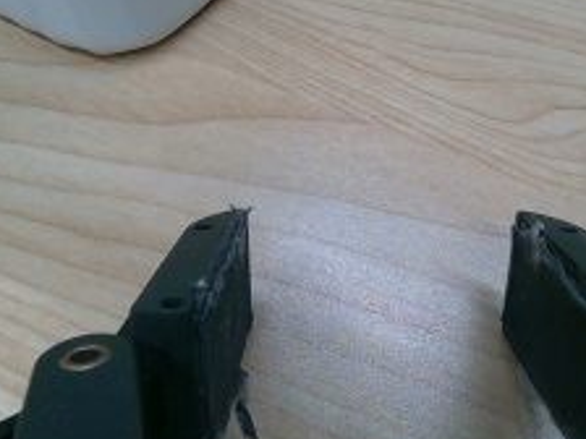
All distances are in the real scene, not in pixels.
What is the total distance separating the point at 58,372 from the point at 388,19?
0.123m

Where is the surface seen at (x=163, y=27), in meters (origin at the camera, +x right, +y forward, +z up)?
(-0.031, 0.142, 0.047)

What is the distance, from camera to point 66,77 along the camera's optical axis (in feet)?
0.478

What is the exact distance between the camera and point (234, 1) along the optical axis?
15.7 centimetres

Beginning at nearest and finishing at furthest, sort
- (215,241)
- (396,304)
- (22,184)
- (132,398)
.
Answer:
(132,398)
(215,241)
(396,304)
(22,184)

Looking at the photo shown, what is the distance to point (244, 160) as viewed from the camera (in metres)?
0.129

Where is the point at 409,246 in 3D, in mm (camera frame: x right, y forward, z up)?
(24, 115, -6)

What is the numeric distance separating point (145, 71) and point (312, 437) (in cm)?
9.7

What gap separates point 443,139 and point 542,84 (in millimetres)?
31

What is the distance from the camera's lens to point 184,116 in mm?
136

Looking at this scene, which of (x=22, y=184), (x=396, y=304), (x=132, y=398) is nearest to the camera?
(x=132, y=398)

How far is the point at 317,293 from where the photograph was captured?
0.363 ft

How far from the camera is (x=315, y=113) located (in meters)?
0.135

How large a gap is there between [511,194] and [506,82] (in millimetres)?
34

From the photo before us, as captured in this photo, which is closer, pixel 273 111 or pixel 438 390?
pixel 438 390

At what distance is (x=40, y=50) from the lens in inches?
5.94

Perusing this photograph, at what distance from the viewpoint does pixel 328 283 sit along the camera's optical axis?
0.367ft

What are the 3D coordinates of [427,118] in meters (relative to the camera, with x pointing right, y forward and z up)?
(0.032, 0.132, 0.024)

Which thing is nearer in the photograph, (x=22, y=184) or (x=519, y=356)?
(x=519, y=356)

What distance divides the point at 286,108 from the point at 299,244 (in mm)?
37

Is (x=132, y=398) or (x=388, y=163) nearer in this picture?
(x=132, y=398)

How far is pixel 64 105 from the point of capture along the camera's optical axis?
0.140 m

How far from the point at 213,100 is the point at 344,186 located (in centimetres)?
4.0
